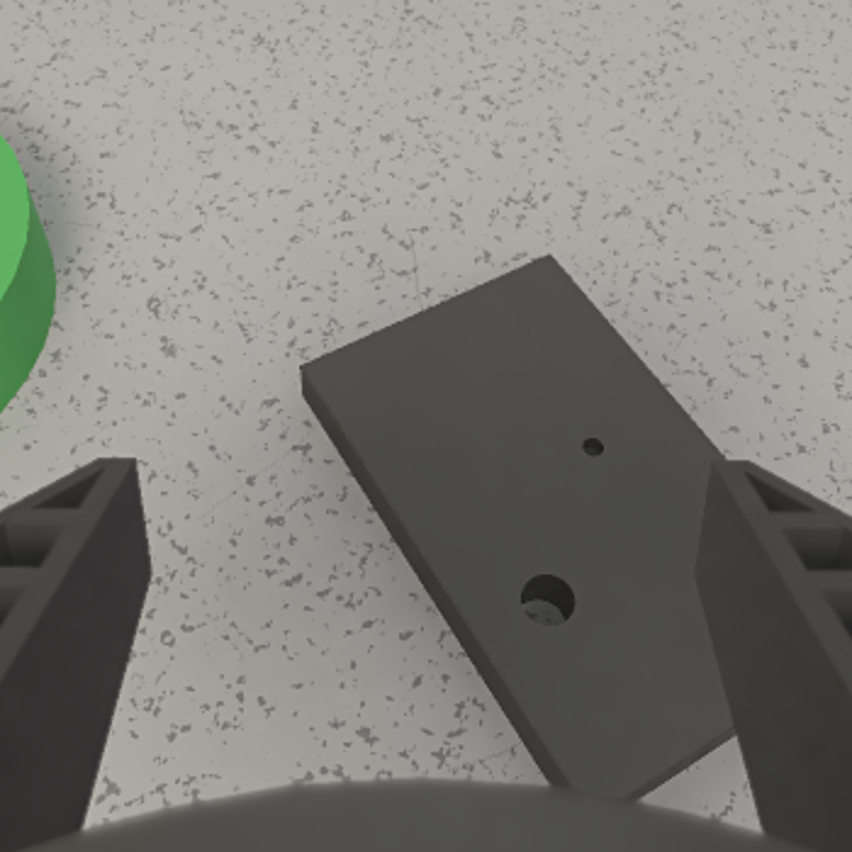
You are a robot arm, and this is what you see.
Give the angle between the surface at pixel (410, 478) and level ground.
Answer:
0°.
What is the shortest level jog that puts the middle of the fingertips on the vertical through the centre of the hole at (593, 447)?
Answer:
0.067 m.
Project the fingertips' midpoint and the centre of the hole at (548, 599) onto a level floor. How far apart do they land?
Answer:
0.035 m.
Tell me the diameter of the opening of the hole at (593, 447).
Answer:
0.004 m.
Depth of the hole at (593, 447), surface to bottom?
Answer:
0.004 m.
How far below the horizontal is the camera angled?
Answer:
58°.
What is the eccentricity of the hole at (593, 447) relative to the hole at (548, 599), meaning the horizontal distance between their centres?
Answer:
0.034 m.
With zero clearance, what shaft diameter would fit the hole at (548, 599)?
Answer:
0.010 m.
